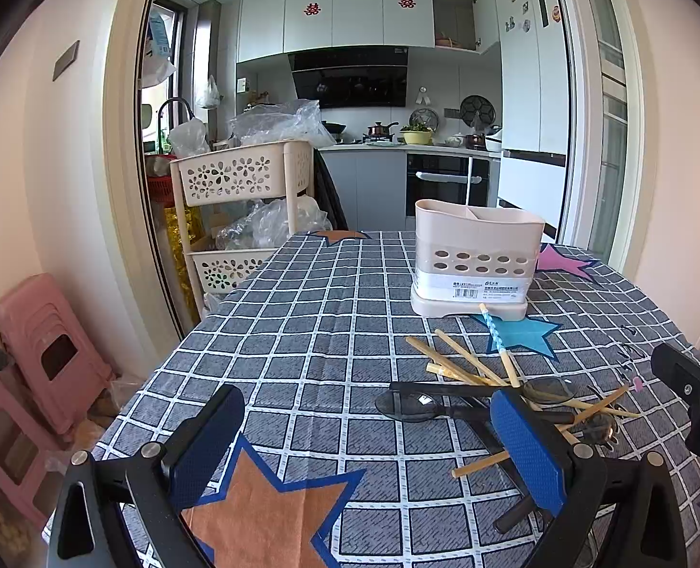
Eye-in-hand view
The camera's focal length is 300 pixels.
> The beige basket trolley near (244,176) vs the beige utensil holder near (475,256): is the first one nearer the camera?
nope
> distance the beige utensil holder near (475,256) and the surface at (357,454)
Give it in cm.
24.3 centimetres
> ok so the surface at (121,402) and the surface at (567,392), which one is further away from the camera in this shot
the surface at (121,402)
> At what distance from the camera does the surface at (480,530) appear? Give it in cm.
12.4 centimetres
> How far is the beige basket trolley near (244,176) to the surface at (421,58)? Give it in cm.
211.2 centimetres
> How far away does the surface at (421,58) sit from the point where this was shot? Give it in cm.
185.2 centimetres
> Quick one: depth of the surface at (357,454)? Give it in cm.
19.1 centimetres
